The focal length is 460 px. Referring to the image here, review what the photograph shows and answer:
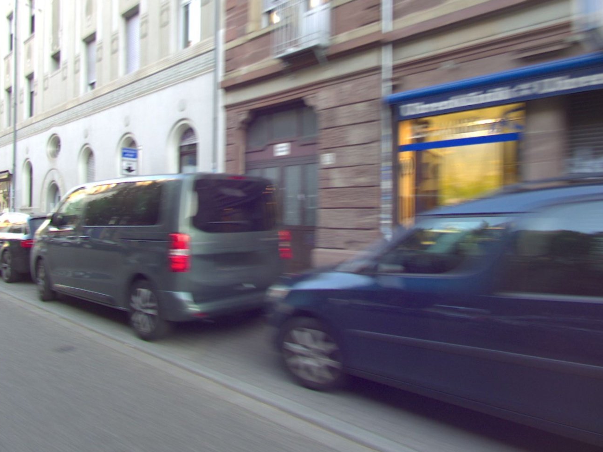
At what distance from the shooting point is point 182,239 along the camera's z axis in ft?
15.6

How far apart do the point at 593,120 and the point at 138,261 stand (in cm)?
574

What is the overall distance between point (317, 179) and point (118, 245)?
14.0 feet

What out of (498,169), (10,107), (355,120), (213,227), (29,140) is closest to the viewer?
(213,227)

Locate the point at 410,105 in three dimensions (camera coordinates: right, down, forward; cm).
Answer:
(165, -180, 718)

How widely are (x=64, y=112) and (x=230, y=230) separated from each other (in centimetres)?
1463

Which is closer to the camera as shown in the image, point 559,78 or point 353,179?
point 559,78

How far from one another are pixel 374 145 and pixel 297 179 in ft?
6.47

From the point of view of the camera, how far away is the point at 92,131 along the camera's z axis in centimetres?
1500

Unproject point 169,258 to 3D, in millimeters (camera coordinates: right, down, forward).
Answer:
(-1371, 328, 4720)

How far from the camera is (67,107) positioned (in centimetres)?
1637

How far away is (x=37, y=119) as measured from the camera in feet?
60.5

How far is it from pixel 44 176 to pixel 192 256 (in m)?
16.3

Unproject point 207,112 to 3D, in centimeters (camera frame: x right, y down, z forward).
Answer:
(-227, -264, 1084)

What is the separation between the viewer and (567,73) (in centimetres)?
592

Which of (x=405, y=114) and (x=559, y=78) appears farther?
(x=405, y=114)

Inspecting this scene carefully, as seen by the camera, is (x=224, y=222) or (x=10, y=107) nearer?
(x=224, y=222)

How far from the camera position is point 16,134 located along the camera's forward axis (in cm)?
2043

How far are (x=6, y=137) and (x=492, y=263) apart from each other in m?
24.5

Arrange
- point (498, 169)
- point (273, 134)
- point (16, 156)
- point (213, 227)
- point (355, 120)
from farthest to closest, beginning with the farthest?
point (16, 156)
point (273, 134)
point (355, 120)
point (498, 169)
point (213, 227)

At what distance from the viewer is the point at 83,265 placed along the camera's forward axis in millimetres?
6006

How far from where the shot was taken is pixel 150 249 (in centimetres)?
497

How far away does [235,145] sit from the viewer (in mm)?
9976
